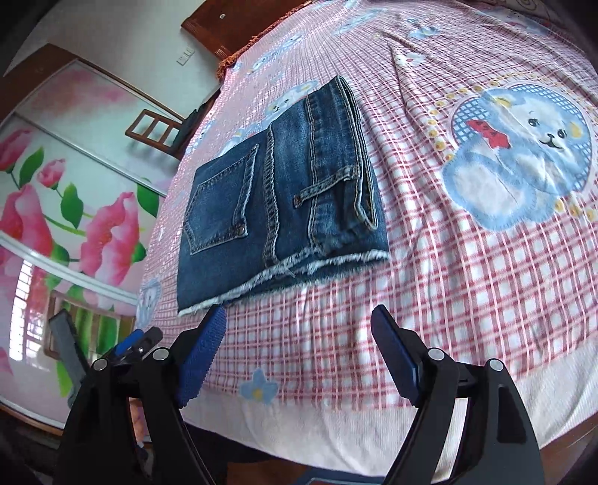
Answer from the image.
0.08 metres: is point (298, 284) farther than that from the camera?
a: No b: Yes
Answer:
b: Yes
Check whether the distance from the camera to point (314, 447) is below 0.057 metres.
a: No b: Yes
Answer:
a: No
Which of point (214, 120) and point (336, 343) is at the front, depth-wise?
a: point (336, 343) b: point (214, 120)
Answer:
a: point (336, 343)
